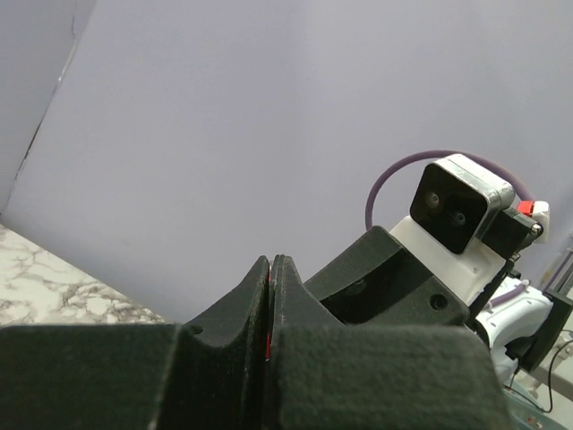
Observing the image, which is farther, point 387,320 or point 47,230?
point 47,230

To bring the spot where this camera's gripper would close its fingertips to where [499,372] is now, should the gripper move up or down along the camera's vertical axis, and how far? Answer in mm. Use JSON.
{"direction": "down", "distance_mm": 171}

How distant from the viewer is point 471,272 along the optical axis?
0.20 metres

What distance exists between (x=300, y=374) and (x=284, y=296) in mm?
66

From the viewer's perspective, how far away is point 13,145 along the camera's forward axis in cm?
67.7

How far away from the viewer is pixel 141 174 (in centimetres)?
71.2

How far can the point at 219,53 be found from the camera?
67.2 cm

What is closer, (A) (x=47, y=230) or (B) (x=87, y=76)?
(B) (x=87, y=76)

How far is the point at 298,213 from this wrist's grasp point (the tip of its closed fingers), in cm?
56.0

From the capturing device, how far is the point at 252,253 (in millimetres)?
722

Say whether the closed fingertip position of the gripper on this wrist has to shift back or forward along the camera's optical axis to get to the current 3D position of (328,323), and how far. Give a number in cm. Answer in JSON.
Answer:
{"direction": "back", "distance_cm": 7.4}

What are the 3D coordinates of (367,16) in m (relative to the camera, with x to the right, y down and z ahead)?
(0.145, -0.378, 0.648)

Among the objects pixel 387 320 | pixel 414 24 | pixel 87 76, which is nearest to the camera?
pixel 387 320

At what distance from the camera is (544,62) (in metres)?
0.64

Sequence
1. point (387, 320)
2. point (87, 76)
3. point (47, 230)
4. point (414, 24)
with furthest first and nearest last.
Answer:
1. point (47, 230)
2. point (87, 76)
3. point (414, 24)
4. point (387, 320)

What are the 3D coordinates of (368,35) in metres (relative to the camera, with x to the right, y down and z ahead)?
(0.147, -0.345, 0.653)

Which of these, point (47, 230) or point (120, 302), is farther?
point (47, 230)

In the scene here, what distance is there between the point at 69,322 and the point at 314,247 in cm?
44.4

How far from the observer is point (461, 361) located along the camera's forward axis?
32 millimetres

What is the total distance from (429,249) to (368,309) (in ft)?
0.17

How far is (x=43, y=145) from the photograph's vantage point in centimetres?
71.3

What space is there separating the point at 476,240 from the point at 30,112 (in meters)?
0.80

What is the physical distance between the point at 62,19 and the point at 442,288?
77.6cm

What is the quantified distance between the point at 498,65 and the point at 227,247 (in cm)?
62.5

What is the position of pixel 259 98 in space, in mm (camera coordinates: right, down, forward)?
(-59, -234, 681)

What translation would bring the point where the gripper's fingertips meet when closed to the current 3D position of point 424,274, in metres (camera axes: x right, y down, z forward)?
(0.078, 0.010, 0.033)

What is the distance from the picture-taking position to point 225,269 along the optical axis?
728mm
